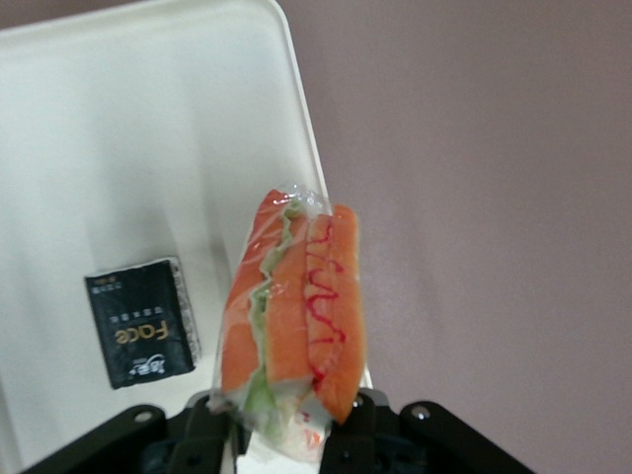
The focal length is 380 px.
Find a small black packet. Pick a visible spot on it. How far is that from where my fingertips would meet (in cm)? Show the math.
Where the fingertips would meet: at (296, 368), depth: about 15.5 cm
Small black packet: at (141, 310), depth: about 23.2 cm
Forward = object depth - fingertip depth = 23.2 - 15.5 = 7.7 cm
Right of the fingertips: about -10.0 cm
Down from the fingertips: about -0.8 cm
Distance = sqrt(forward^2 + right^2 + down^2) = sqrt(7.7^2 + (-10.0)^2 + (-0.8)^2) = 12.6 cm
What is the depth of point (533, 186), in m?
0.271
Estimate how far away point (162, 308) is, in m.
0.233
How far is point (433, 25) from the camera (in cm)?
26.4
